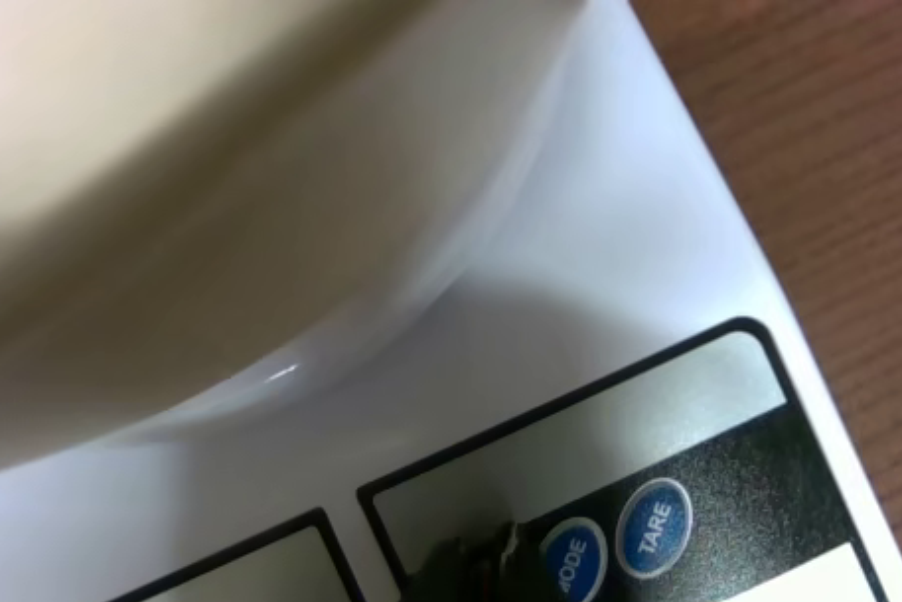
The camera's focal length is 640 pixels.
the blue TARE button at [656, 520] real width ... 1.1 cm
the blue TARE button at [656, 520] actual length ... 1.5 cm
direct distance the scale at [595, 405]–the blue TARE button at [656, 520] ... 2.0 cm
